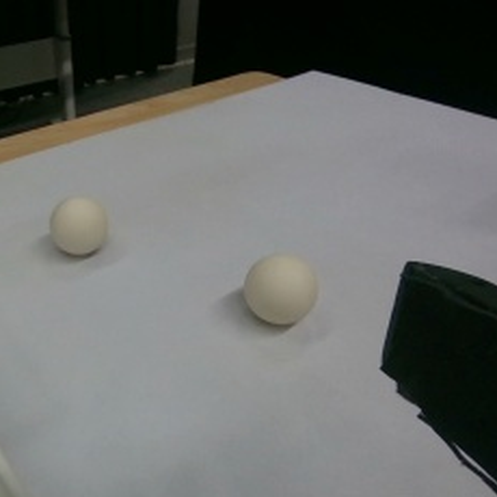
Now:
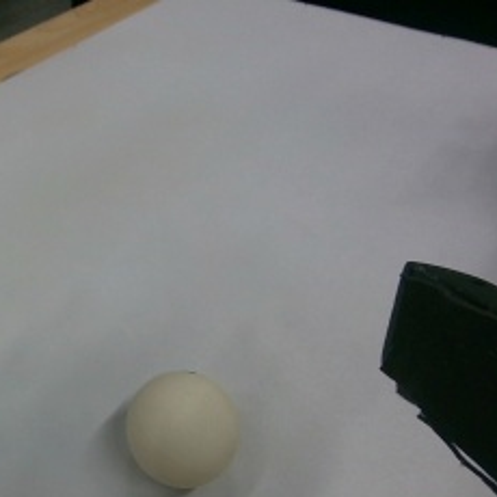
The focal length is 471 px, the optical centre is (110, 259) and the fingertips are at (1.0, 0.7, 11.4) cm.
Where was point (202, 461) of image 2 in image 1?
[293, 302]
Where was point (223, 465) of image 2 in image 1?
[307, 308]
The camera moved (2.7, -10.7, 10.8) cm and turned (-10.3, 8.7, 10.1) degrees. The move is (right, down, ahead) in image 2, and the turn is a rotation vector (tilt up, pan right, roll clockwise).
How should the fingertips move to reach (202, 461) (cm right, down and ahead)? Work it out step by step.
In image 1: (293, 302)
Lens distortion: small
With the camera's turn undone = (293, 302) rotated by (10.3, -8.7, -10.1) degrees = (213, 192)
Shift in y = 192 - 461 = -269 px
Pixels from centre = 192 - 259 = -67 px
Depth = (focal length · move down - pixels from centre · move ahead) / shift = (471 · (-10.7) - (-67) · 10.8) / (-269) = (-5039.7 - (-723.6)) / (-269) = -4316.1 / (-269) = 16.0 cm
Right of the camera = (x - centre x) · depth / focal length = (202 - 110) · 16.0 / 471 = 3.1 cm
Down from the camera = (y - centre y) · depth / focal length = (461 - 259) · 16.0 / 471 = 6.9 cm
Offset = (right, down, depth) - fingertips = (3.1, 6.9, 16.0) - (1.0, 0.7, 11.4) = (2.1, 6.2, 4.6) cm
Between the fingers? no
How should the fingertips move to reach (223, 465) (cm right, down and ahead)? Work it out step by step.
In image 1: (307, 308)
Lens distortion: small
With the camera's turn undone = (307, 308) rotated by (10.3, -8.7, -10.1) degrees = (226, 195)
Shift in y = 195 - 465 = -270 px
Pixels from centre = 195 - 259 = -64 px
Depth = (focal length · move down - pixels from centre · move ahead) / shift = (471 · (-10.7) - (-64) · 10.8) / (-270) = (-5039.7 - (-691.2)) / (-270) = -4348.5 / (-270) = 16.1 cm
Right of the camera = (x - centre x) · depth / focal length = (223 - 110) · 16.1 / 471 = 3.9 cm
Down from the camera = (y - centre y) · depth / focal length = (465 - 259) · 16.1 / 471 = 7.0 cm
Offset = (right, down, depth) - fingertips = (3.9, 7.0, 16.1) - (1.0, 0.7, 11.4) = (2.9, 6.3, 4.7) cm
Between the fingers? no
